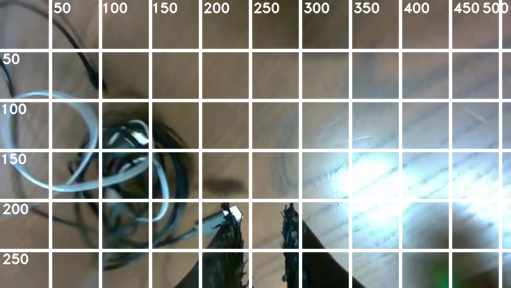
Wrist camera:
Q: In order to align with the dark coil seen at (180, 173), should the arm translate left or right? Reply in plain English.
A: Left, I think.
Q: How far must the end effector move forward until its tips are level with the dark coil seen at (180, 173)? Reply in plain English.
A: Still 14.7 centimetres.
